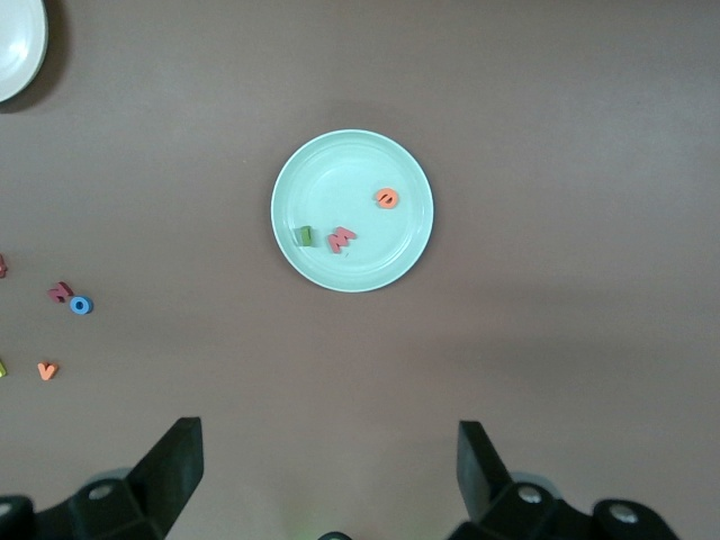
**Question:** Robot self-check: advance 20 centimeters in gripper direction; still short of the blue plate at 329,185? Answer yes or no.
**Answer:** Yes.

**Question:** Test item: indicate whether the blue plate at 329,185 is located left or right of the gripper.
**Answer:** left

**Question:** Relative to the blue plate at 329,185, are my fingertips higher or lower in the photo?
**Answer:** Lower.

